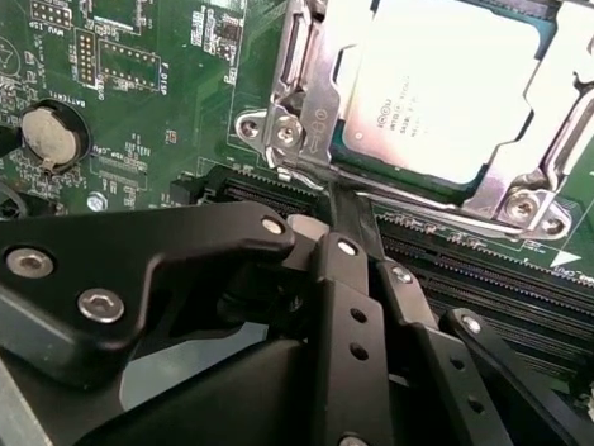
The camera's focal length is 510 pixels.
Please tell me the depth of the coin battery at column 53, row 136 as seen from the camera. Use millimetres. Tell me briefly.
About 168 mm from the camera.
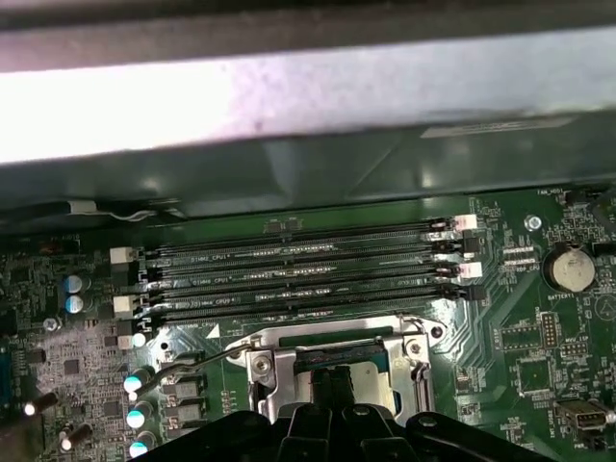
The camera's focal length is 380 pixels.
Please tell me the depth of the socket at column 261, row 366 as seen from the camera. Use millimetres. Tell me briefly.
About 171 mm from the camera.
